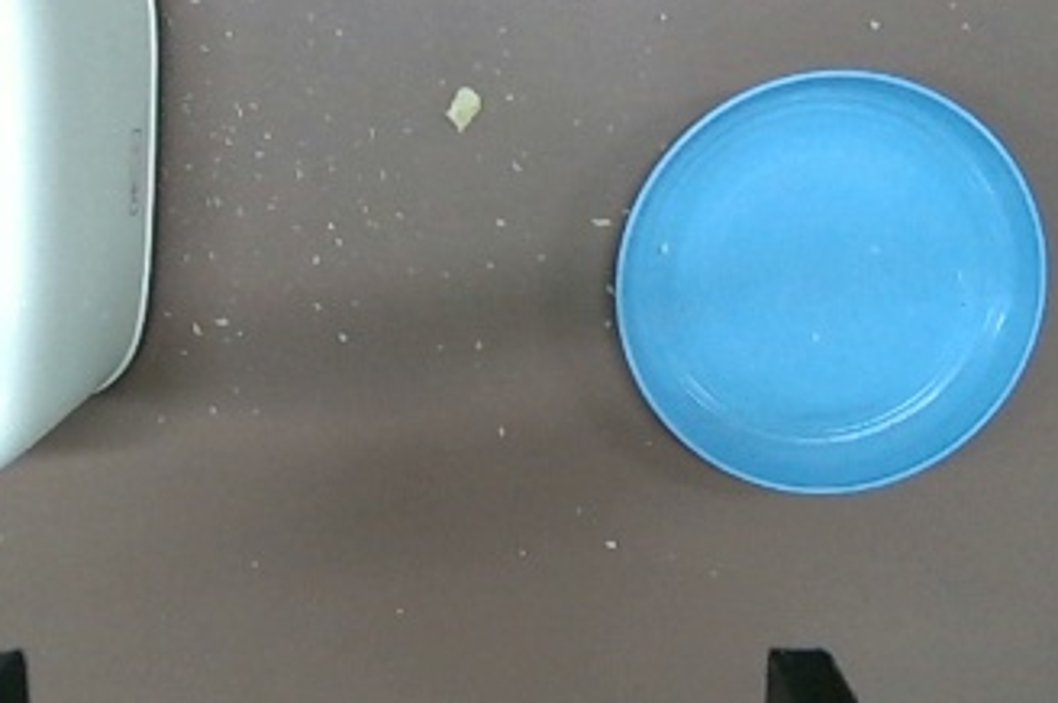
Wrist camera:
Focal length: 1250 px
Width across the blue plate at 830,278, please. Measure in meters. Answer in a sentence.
The estimated width of the blue plate at 830,278 is 0.201 meters.
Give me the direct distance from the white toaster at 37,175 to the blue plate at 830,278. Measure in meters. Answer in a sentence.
The 3D distance between the white toaster at 37,175 and the blue plate at 830,278 comes to 0.358 meters.
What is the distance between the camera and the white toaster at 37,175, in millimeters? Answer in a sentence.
The white toaster at 37,175 is at a depth of 436 millimeters.
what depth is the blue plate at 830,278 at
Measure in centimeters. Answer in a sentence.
Looking through the camera, the blue plate at 830,278 is about 59.1 centimeters away.
